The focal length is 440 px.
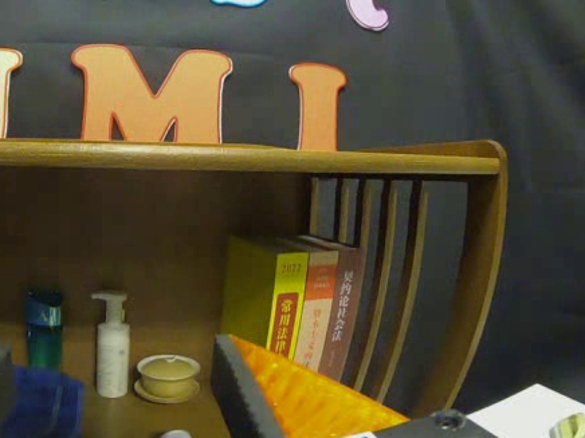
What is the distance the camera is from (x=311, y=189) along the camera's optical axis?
0.68 meters

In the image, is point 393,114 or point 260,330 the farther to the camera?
point 393,114

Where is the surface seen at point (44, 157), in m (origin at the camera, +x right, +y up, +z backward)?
(-0.144, 0.041, -0.227)

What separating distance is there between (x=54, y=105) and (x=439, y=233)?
1.10 m

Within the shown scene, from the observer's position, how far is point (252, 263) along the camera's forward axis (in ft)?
1.88

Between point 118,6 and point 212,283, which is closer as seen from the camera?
point 212,283

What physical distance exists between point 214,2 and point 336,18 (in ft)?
1.22

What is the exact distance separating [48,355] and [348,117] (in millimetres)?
1013

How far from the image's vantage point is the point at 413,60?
51.39 inches

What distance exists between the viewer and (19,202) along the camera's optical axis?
509 millimetres

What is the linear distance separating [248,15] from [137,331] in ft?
3.10

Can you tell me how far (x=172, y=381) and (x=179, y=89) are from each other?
77.4cm

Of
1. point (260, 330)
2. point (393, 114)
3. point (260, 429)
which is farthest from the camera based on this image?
point (393, 114)

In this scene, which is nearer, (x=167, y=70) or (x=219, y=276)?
(x=219, y=276)

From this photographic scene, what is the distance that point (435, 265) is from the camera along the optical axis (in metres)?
1.23

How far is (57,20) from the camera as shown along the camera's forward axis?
86.9 cm

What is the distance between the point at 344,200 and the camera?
24.31 inches

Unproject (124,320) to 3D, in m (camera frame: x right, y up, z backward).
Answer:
(-0.236, -0.177, -0.598)

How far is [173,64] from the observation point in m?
1.00

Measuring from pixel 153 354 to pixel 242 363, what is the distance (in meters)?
0.56

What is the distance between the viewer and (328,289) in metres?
0.54

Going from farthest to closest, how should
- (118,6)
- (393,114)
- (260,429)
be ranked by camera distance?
(393,114) > (118,6) > (260,429)

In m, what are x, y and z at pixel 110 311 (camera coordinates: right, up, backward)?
(-0.243, -0.154, -0.565)
